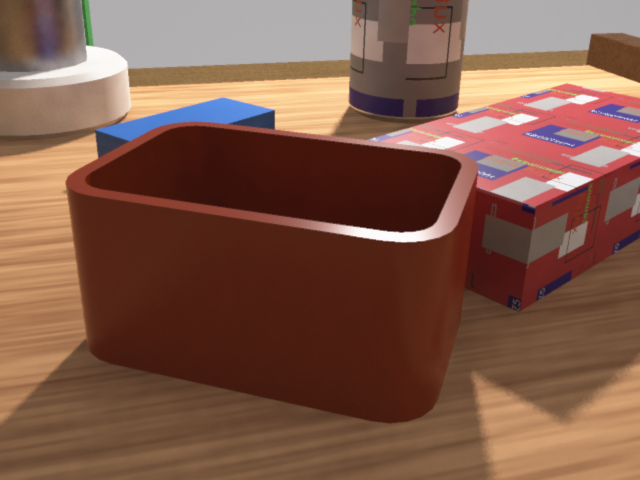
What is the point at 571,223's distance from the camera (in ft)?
0.87

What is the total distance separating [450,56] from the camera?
1.513ft

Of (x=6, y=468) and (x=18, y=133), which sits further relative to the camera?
(x=18, y=133)

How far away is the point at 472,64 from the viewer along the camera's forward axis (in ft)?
16.47

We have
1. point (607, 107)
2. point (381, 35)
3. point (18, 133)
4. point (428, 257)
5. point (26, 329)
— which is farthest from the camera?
point (381, 35)

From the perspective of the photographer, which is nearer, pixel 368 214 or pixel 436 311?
pixel 436 311

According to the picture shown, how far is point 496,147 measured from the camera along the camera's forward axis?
0.30 metres

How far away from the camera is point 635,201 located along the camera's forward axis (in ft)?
0.99

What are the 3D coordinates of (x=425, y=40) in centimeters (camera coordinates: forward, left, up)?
(44.9, -6.4, 12.1)

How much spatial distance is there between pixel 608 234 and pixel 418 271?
141 millimetres

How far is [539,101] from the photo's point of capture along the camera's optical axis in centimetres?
37.0

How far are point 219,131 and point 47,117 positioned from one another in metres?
0.20

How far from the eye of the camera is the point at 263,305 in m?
0.20

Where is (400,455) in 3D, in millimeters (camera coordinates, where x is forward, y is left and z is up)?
(194, -21, -56)

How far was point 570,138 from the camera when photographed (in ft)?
1.03

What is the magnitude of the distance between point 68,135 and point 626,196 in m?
0.31

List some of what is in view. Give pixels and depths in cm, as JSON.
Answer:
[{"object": "bin", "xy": [275, 273], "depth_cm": 19.6}]

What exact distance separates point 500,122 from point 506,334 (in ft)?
0.40
